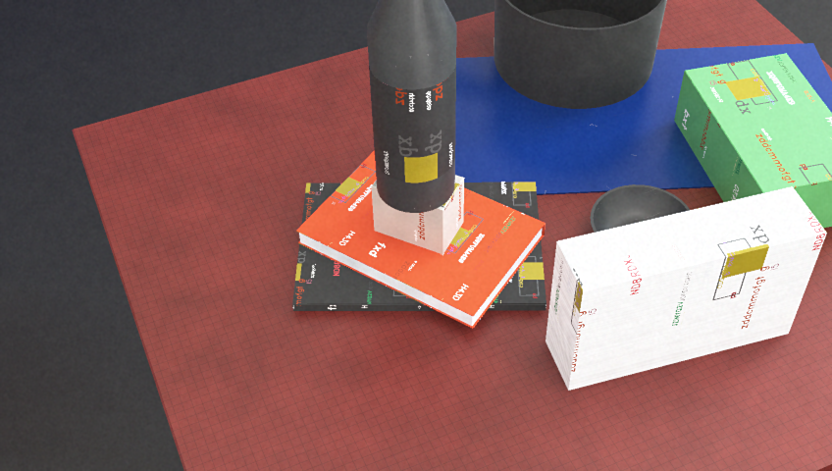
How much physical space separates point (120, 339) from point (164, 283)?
2.587 feet

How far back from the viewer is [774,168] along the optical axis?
1.085 meters

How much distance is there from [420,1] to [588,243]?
9.84 inches

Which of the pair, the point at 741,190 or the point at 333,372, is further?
the point at 741,190

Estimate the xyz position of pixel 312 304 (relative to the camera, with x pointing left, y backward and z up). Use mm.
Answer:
(101, -1060, -68)

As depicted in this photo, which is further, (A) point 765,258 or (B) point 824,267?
(B) point 824,267

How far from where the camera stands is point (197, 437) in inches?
38.29

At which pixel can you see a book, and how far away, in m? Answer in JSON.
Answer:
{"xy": [420, 269], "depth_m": 1.062}

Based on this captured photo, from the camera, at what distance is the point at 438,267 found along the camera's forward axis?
41.86 inches

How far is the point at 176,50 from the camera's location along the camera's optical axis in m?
2.373

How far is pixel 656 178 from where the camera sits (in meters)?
1.184

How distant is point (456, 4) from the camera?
2.470 metres

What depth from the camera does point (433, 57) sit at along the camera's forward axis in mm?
895

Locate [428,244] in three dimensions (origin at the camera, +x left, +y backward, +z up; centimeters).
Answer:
(-1.2, -107.3, -0.9)

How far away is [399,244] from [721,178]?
0.354 metres

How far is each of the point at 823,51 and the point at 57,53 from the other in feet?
5.459

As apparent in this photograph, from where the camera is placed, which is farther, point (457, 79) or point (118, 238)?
point (457, 79)

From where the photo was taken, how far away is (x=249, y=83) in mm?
1310
